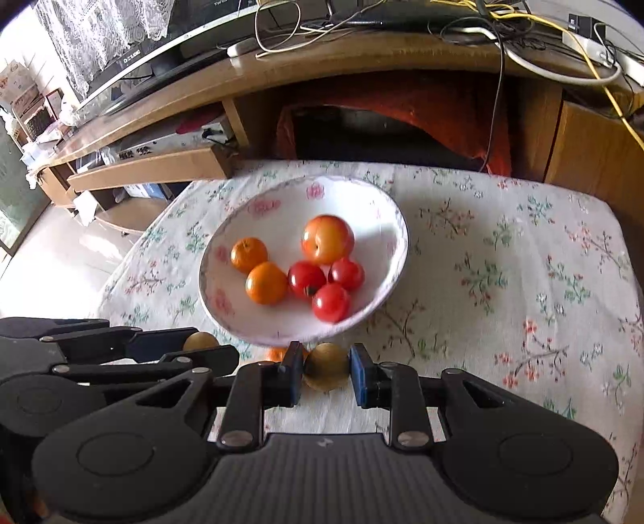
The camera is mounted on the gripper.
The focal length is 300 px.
The scene depth at the spot at x=477, y=136 is 35.5 cm.
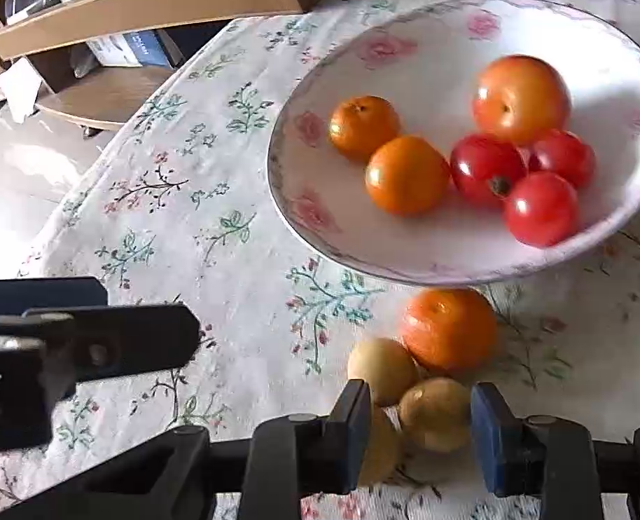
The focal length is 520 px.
The scene depth at the spot at x=33, y=294 is 15.8 cm.
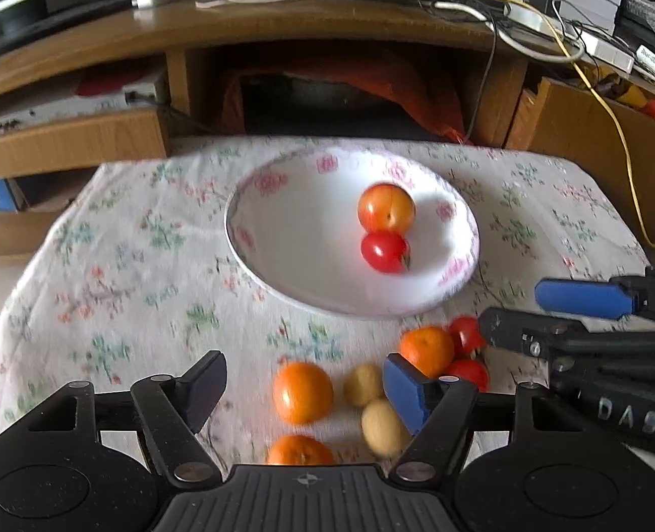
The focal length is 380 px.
The scene depth at the spot at x=345, y=367 is 22.4 cm.
